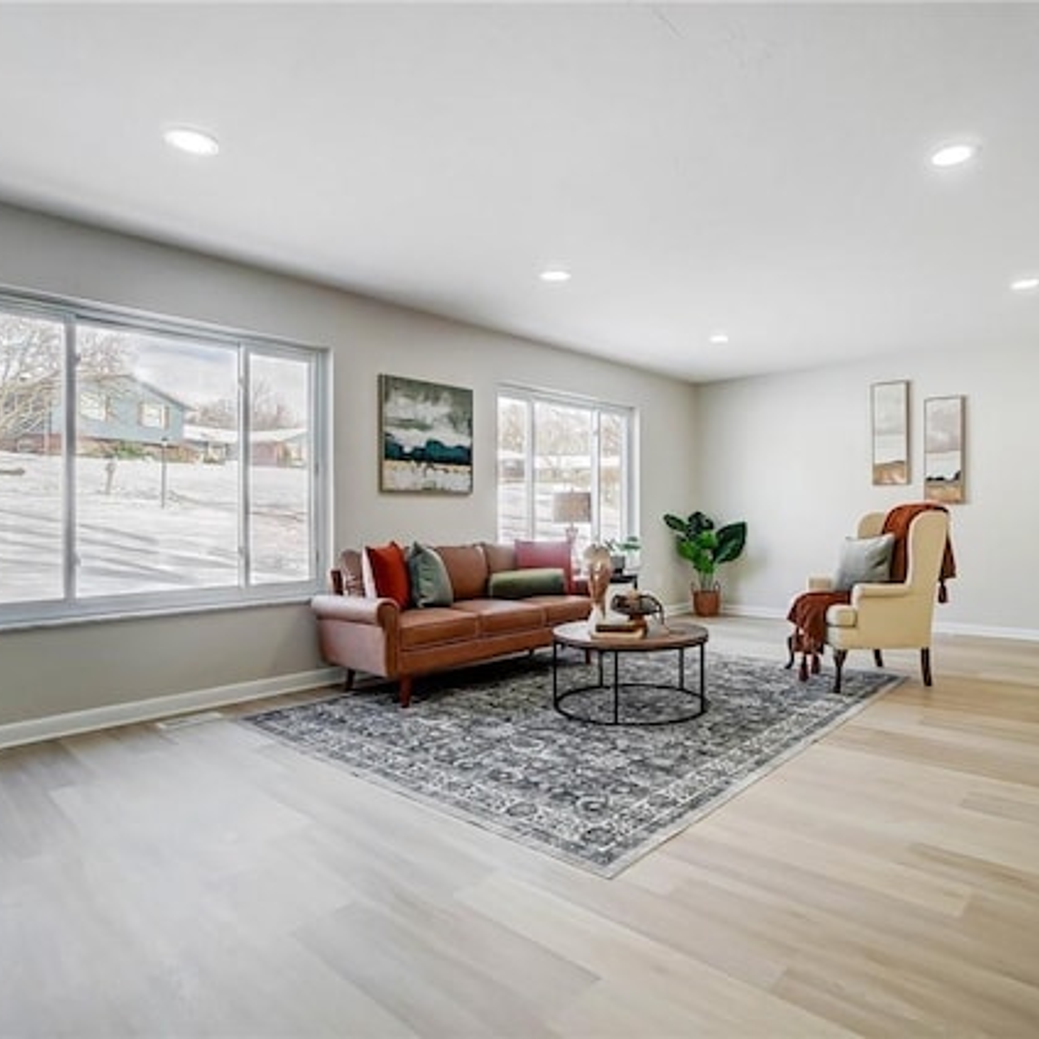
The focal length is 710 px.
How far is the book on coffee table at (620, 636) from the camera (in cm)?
369.5
